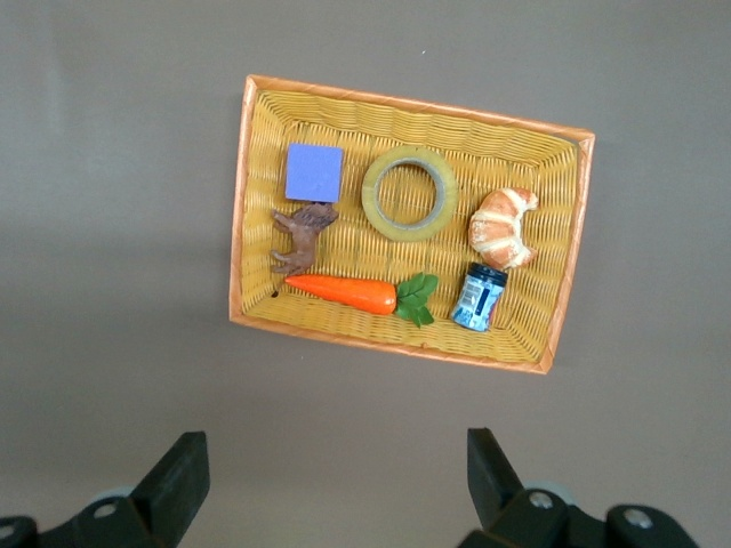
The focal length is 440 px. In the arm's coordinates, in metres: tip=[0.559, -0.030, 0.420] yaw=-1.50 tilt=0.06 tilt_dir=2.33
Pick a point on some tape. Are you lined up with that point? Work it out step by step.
Tape: at (419, 156)
Going straight down, the gripper lands at: (370, 273)
Offset right in the picture ≈ 0.059 m
Offset up in the picture ≈ 0.141 m
Picture right, in the arm's axes = (cos(yaw), sin(yaw)) = (cos(-1.50), sin(-1.50)) = (0.071, -0.997)
Picture up, in the arm's axes = (-sin(yaw), cos(yaw)) = (0.997, 0.071)
Move = offset right × picture right + offset up × picture up = 0.059 × (0.071, -0.997) + 0.141 × (0.997, 0.071) = (0.145, -0.049) m
Goal = tip + move = (0.559, -0.030) + (0.145, -0.049) = (0.704, -0.079) m
Distance to move = √(0.145² + (-0.049)²) = 0.153 m
Lined up (within 0.02 m)? 0.153 ≥ 0.02, so no
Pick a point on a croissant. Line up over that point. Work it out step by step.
Croissant: at (496, 239)
Going straight down, the gripper lands at: (370, 273)
Offset right in the picture ≈ 0.151 m
Offset up in the picture ≈ 0.045 m
Picture right, in the arm's axes = (cos(yaw), sin(yaw)) = (cos(-1.50), sin(-1.50)) = (0.071, -0.997)
Picture up, in the arm's axes = (-sin(yaw), cos(yaw)) = (0.997, 0.071)
Move = offset right × picture right + offset up × picture up = 0.151 × (0.071, -0.997) + 0.045 × (0.997, 0.071) = (0.056, -0.147) m
Goal = tip + move = (0.559, -0.030) + (0.056, -0.147) = (0.615, -0.177) m
Distance to move = √(0.056² + (-0.147)²) = 0.157 m
Lined up to begin with (within 0.02 m)? 0.157 ≥ 0.02, so no
